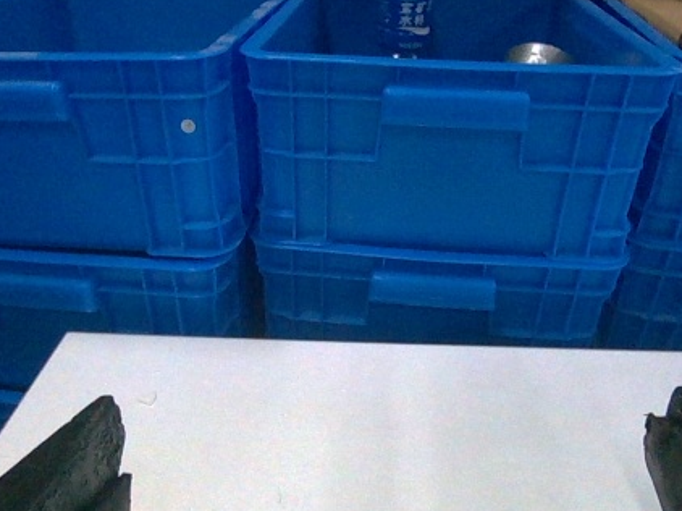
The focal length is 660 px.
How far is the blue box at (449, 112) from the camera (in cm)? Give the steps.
Real size ≈ 29.2 cm
Edges: (257, 106), (654, 120)
Apparent size = √((654 − 257)² + (120 − 106)²) = 397 px
Distance from the camera = focal length × real size / apparent size = 660 × 29.2 / 397 = 48.5 cm
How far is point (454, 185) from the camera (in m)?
0.51
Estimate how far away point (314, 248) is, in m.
0.54
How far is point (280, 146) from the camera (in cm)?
50.9
